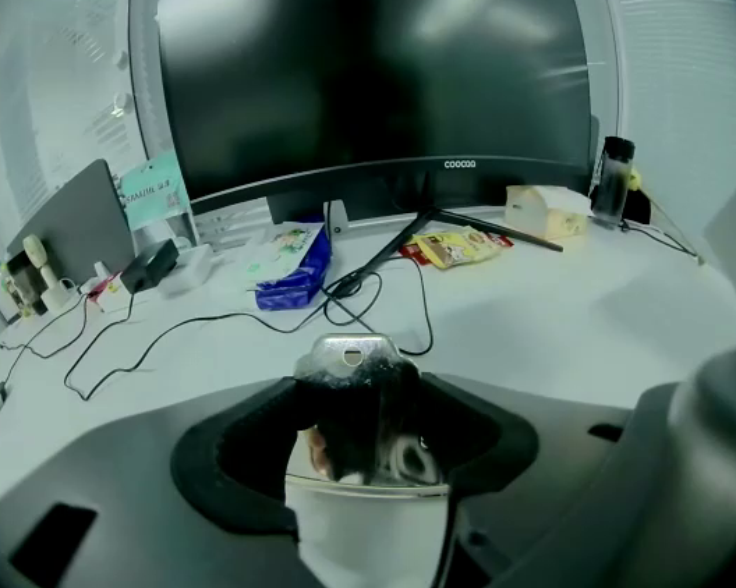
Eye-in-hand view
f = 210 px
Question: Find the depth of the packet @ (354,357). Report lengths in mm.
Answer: 102 mm

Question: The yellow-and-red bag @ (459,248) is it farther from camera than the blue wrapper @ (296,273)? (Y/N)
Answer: Y

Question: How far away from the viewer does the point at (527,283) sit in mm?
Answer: 199 mm

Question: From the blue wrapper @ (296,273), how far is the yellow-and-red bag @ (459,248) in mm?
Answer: 192 mm

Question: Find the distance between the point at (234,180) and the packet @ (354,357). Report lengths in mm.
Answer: 200 mm

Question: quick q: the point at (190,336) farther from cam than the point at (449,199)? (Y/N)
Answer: N

